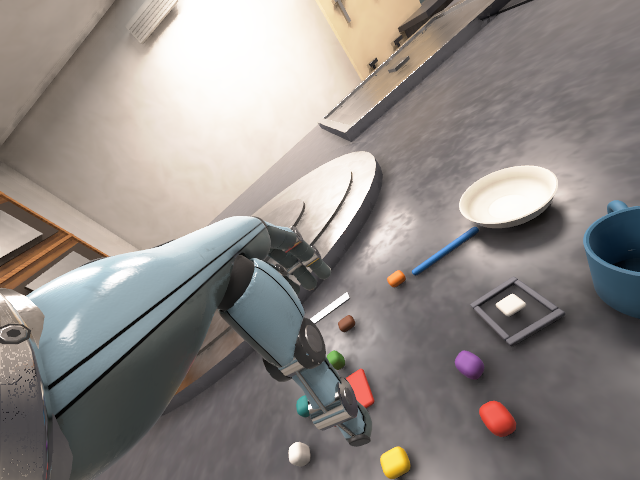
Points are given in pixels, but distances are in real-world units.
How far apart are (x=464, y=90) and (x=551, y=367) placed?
895mm

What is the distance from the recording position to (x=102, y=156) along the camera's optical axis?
3.214 meters

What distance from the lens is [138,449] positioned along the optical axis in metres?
0.683

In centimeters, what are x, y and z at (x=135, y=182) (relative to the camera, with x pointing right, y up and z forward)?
(-254.6, 79.3, 342.5)

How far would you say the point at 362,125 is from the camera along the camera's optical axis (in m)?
1.237

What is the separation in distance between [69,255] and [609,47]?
3.570 meters

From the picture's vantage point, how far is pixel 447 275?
43.0cm

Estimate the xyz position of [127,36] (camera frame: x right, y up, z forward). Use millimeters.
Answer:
(-2114, 2235, 2726)

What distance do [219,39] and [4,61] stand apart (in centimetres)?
190.7

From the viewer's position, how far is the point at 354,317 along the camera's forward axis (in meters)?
0.501

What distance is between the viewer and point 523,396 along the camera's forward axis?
0.274m

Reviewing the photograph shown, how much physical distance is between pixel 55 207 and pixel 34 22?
81.84 inches

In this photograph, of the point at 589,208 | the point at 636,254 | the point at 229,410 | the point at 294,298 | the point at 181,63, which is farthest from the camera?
the point at 181,63

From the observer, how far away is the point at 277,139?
348.0 cm

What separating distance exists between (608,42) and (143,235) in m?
4.663

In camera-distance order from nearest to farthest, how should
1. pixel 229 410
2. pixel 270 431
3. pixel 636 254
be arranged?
1. pixel 636 254
2. pixel 270 431
3. pixel 229 410

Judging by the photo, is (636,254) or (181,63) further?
(181,63)

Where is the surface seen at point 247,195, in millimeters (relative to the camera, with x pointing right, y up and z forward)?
(-631, 387, 2159)

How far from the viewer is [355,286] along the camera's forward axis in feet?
1.830

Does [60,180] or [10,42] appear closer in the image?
[10,42]

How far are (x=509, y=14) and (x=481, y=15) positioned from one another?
0.116 m

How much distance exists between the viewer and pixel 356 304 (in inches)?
20.49

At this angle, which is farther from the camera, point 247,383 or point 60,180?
point 60,180
